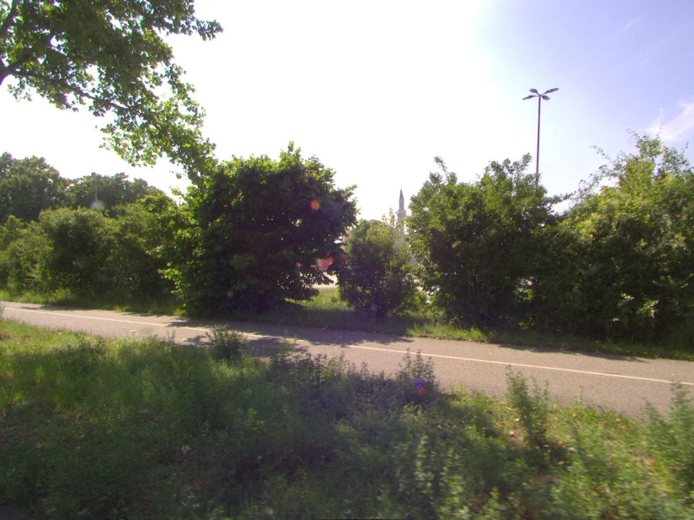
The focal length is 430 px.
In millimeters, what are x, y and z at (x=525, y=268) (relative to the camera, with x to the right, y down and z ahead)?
(4453, 196, 10448)

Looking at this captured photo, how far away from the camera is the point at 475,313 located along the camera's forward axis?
32.3ft

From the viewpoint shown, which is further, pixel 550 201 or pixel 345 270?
pixel 345 270

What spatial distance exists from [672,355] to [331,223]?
9.25 m

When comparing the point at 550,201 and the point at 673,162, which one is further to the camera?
the point at 550,201

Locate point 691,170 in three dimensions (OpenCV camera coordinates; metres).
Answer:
(6.37, -1.59, 7.71)

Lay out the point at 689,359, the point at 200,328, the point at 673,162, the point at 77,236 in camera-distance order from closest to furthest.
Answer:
the point at 689,359, the point at 673,162, the point at 200,328, the point at 77,236

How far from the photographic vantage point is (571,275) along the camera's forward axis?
862 centimetres

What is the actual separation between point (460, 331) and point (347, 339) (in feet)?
8.64

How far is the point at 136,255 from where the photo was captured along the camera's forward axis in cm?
1671

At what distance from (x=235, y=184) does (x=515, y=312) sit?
8054mm

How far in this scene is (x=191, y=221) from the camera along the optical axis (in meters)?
14.1

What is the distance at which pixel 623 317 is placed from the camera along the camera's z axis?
787cm

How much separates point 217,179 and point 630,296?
38.0 ft

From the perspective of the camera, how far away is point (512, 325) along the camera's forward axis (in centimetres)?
962

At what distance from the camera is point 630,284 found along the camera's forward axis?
26.4 feet

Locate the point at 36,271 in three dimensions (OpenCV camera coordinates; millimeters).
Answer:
(-15290, 551, 21472)

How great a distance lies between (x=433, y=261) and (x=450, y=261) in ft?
1.26

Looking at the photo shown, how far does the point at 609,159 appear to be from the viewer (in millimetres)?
8251

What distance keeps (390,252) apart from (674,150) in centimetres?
679

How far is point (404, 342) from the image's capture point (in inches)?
339

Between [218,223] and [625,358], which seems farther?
[218,223]

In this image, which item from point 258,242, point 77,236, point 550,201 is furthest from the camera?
point 77,236
